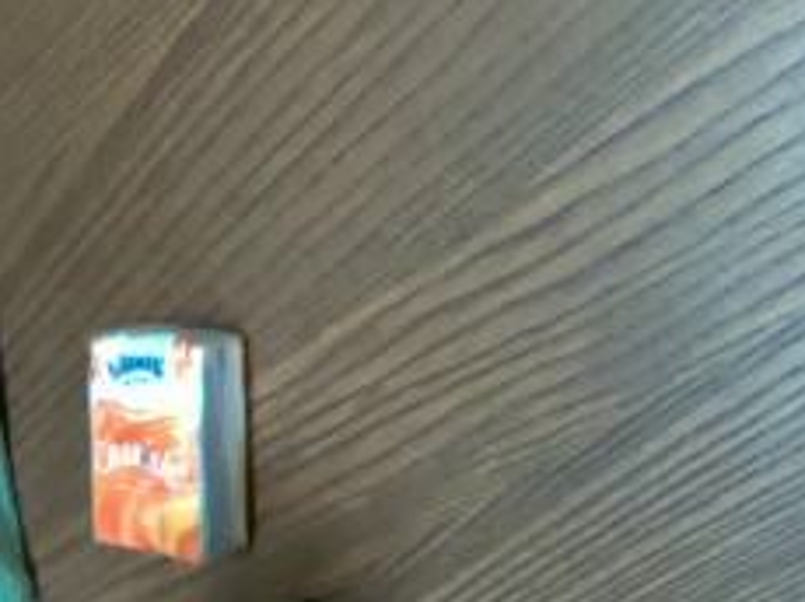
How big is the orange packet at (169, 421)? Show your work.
Real size ≈ 7.7 cm
Endpoints: (169, 330), (169, 554)
Apparent size = 554 − 330 = 224 px
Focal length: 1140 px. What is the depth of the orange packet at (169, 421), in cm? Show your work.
Depth = focal length × real size / apparent size = 1140 × 7.7 / 224 = 39.2 cm
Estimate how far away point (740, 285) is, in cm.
31.2
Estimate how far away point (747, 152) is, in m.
0.309
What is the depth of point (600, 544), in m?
0.335
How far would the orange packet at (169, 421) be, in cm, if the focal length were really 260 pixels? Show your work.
Depth = focal length × real size / apparent size = 260 × 7.7 / 224 = 8.9 cm
